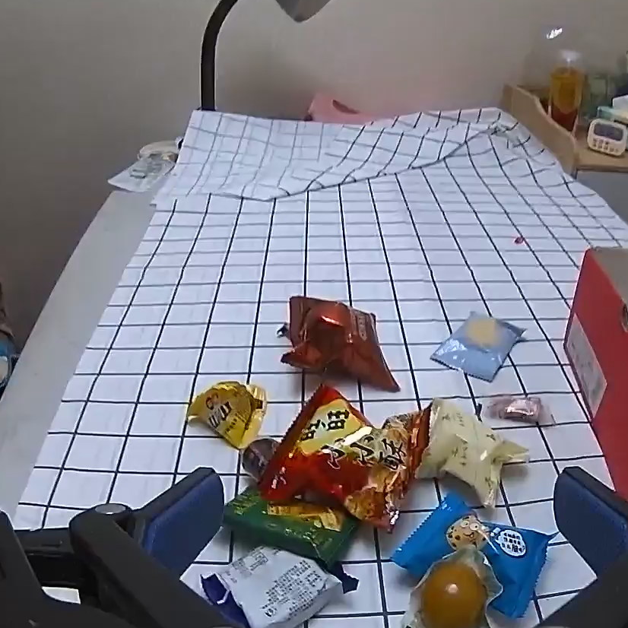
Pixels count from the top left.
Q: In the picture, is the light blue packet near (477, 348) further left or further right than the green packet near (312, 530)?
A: right
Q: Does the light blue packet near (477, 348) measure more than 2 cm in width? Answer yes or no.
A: yes
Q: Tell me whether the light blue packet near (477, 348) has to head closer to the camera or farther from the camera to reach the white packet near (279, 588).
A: closer
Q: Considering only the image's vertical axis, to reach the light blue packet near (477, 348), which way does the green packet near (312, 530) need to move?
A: up
